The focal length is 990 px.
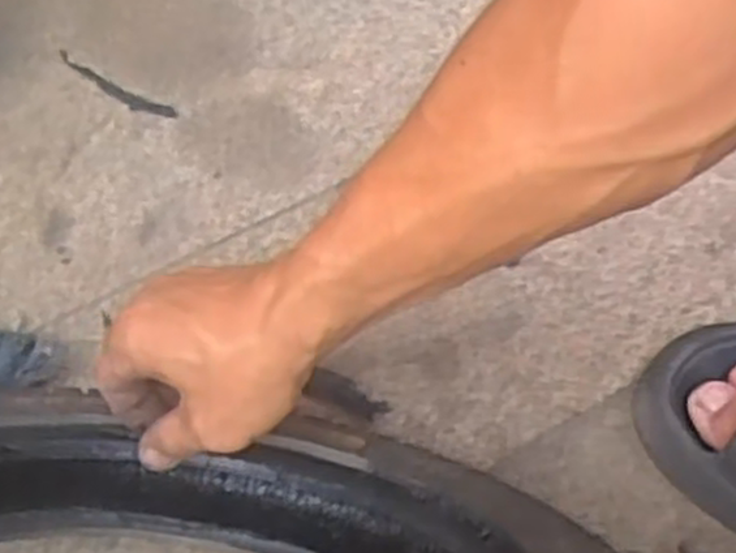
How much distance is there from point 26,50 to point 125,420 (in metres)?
0.309

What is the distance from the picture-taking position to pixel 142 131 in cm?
61.9

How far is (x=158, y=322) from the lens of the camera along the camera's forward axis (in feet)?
1.320

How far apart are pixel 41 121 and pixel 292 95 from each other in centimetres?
16.0

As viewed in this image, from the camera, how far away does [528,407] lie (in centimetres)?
55.3

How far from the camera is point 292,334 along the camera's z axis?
37.8cm

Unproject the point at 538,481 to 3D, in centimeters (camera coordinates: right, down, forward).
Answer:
(9.1, 11.0, 53.5)

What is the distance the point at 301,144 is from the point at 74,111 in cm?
14.6

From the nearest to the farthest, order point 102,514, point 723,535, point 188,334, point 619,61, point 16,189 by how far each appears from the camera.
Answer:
point 619,61
point 188,334
point 102,514
point 723,535
point 16,189

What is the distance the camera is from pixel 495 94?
302mm

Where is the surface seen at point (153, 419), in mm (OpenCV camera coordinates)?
(-98, 65, 446)

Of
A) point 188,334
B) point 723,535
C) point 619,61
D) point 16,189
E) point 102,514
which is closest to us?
point 619,61

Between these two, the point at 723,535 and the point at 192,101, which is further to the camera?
the point at 192,101

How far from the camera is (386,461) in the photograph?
1.487 feet

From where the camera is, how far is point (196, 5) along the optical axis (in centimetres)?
66.6

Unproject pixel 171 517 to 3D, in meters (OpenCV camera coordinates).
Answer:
(-0.093, 0.113, 0.462)

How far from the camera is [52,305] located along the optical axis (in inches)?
22.04

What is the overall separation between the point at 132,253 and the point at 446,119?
1.017 ft

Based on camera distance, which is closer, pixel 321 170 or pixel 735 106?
pixel 735 106

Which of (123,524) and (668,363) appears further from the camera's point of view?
(668,363)

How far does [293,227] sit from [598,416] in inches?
8.17

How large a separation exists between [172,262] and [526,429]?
225 mm

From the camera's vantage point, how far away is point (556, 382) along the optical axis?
22.09 inches
